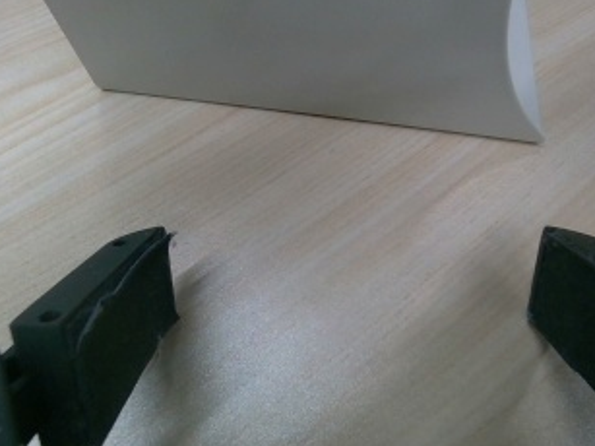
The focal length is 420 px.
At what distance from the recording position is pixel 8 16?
0.158 metres

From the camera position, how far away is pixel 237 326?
4.01 inches

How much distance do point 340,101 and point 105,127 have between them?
0.240 feet

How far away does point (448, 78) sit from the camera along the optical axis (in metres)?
0.111

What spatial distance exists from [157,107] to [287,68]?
0.046 meters

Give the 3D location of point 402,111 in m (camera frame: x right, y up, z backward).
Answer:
(0.031, 0.033, -0.124)

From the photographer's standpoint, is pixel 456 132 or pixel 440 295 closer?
pixel 440 295

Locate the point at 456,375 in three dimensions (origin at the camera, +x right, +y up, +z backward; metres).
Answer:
(0.037, -0.035, -0.095)

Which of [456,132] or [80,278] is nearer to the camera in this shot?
[80,278]

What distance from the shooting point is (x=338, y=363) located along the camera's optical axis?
0.097 meters

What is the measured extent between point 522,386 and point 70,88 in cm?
15.7

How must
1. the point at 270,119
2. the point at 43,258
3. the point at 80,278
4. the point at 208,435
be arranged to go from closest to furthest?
the point at 80,278
the point at 208,435
the point at 43,258
the point at 270,119

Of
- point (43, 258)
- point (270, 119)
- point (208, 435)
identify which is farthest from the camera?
point (270, 119)

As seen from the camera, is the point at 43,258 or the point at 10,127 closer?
the point at 43,258

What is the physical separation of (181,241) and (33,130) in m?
0.064

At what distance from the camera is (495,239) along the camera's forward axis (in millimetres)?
111

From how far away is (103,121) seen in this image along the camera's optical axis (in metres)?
0.133

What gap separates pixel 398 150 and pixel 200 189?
59 mm

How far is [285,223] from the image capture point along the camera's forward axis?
115 mm

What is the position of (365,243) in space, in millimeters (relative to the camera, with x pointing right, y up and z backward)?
(18, -5, -112)

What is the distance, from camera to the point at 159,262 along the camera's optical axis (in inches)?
3.37

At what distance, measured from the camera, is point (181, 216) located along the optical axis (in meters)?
0.117

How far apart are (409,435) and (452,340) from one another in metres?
0.024
